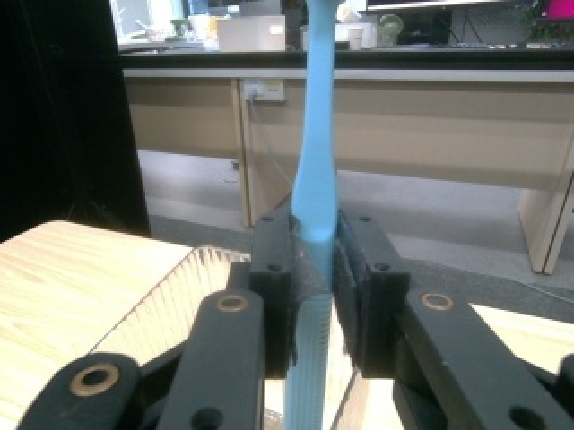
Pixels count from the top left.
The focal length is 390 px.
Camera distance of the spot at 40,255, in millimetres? 438 mm
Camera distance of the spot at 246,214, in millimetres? 1780 mm
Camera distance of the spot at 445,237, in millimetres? 1667 mm
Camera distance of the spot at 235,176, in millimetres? 2372 mm
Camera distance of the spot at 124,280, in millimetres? 390 mm
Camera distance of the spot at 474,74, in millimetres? 876 mm
